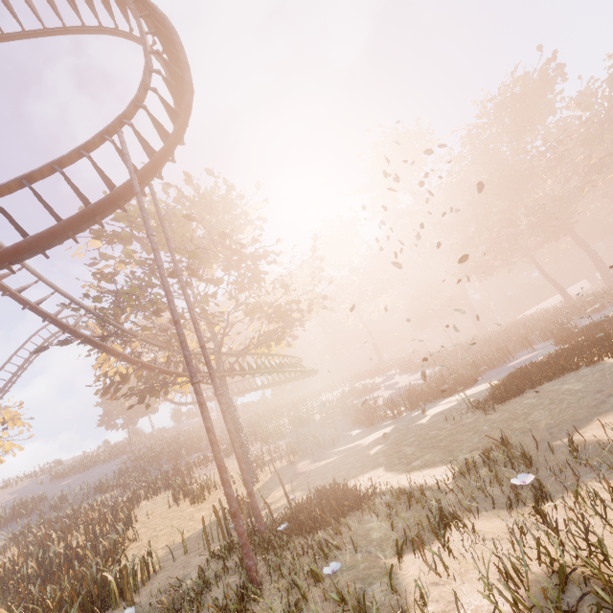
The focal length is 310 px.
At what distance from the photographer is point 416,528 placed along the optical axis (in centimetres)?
518

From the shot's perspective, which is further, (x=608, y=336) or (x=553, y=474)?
(x=608, y=336)

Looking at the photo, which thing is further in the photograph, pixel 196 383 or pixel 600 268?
pixel 600 268

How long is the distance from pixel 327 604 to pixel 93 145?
11.7 metres

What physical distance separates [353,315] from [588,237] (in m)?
49.1

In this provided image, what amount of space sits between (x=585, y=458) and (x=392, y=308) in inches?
2912

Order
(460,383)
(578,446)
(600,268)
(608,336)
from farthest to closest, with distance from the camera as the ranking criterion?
(600,268)
(460,383)
(608,336)
(578,446)

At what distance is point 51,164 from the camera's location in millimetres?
8250

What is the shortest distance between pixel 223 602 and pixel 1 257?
950 centimetres

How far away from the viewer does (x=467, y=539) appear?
420 cm

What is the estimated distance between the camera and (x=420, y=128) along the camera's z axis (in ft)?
175

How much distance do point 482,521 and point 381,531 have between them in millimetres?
1673

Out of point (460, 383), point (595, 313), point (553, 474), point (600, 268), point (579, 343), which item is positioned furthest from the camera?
point (600, 268)

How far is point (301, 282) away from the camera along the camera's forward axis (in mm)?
20672

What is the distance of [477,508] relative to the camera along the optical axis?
4.80m

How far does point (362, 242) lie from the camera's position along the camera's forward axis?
5494cm

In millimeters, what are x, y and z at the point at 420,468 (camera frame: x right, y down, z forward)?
(2954, 4190, 7910)

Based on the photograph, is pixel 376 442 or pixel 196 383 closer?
pixel 196 383

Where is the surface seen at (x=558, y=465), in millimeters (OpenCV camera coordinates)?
(4625, 2905, 5617)

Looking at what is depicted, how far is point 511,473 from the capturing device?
19.2ft

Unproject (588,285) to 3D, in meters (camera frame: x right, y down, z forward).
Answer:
(67.07, -4.90, 72.88)

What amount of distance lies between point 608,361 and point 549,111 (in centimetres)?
5795

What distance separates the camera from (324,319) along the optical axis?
178 feet
